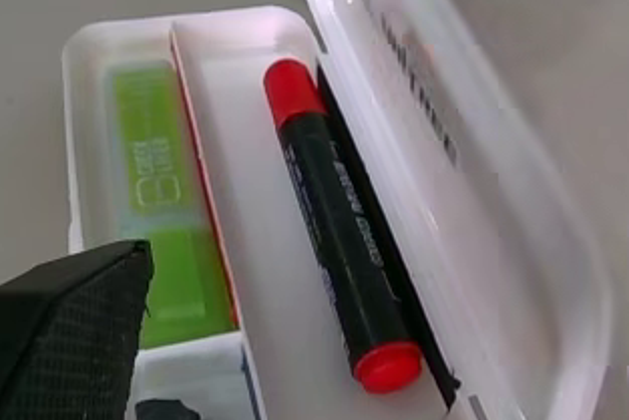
please estimate depth for the red marker seen at (384, 360)
Use centimetres.
19.3 centimetres
Planning a pinch grasp: is the red marker seen at (384, 360) narrower than the 3 centimetres finger gap?
yes
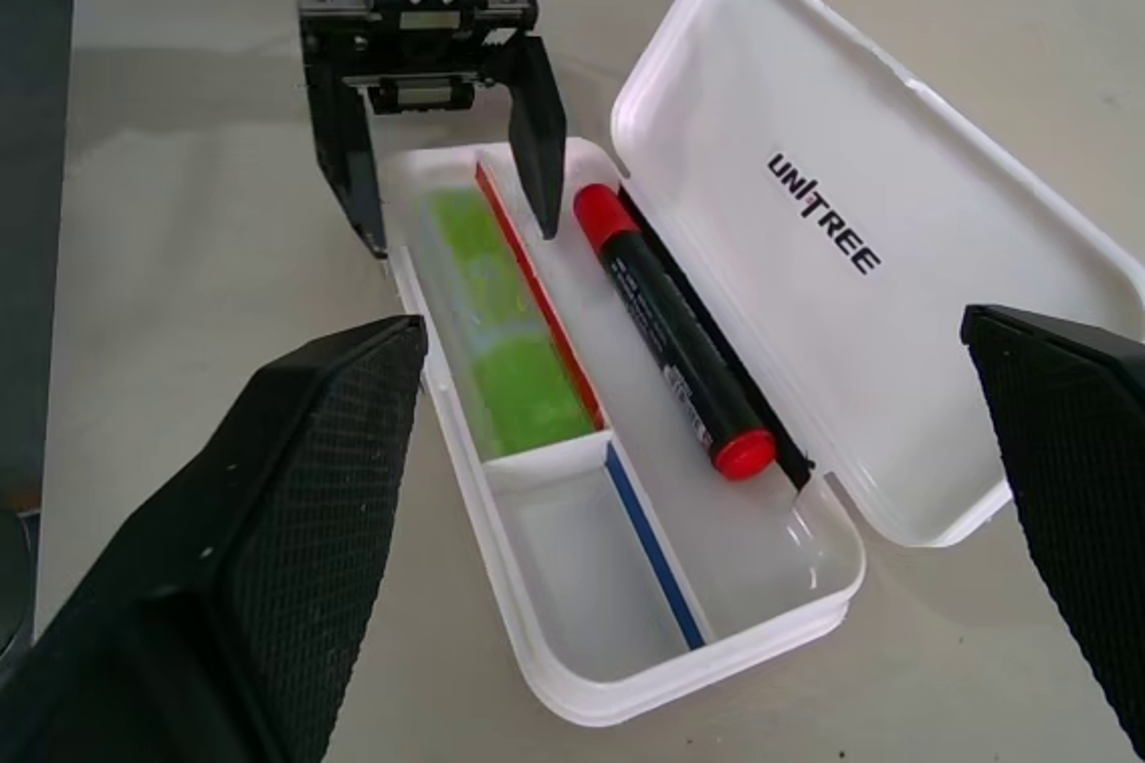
please estimate depth for the red marker seen at (738, 441)
Use centimetres.
21.9 centimetres
